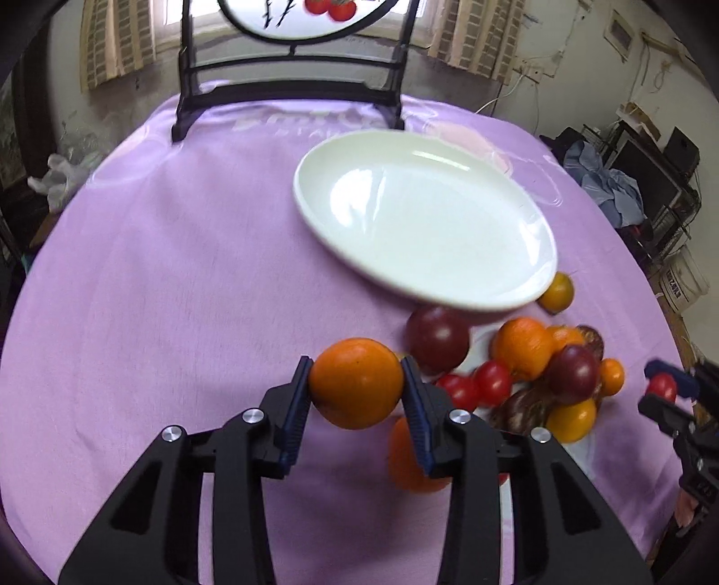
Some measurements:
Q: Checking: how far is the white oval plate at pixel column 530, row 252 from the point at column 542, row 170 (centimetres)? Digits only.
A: 30.8
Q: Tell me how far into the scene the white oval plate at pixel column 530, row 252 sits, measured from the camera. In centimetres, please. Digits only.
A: 23.3
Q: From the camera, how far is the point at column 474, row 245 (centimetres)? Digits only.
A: 23.4
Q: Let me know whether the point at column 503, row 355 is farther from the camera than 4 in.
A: Yes
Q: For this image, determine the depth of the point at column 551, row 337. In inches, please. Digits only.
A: 6.1
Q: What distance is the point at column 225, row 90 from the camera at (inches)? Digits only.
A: 12.3
